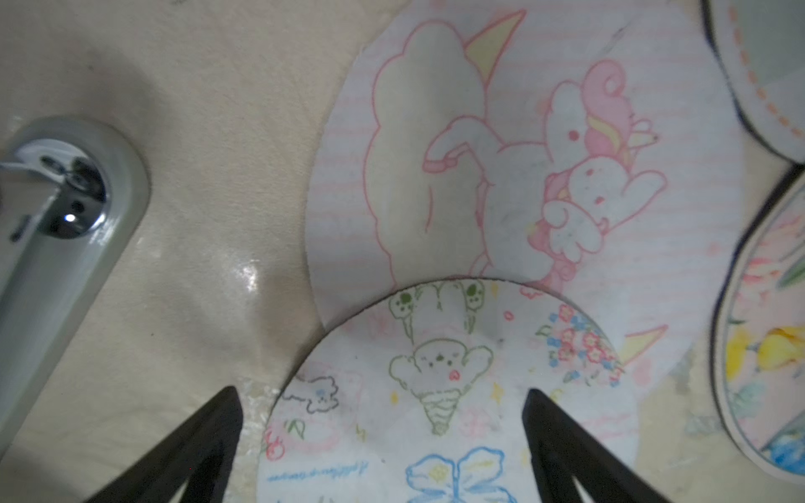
Prompt: Measure the sideways offset of the butterfly coaster @ x=436, y=379 from the jaws. I need it in mm.
Response: 17 mm to the right

Prompt: Which way is the pink unicorn coaster @ x=479, y=152 from the gripper, left or right?
Response: right

Prompt: vertical distance from gripper axis to the pink unicorn coaster @ x=479, y=152 (end-effector frame) in mm?
Response: 70 mm up

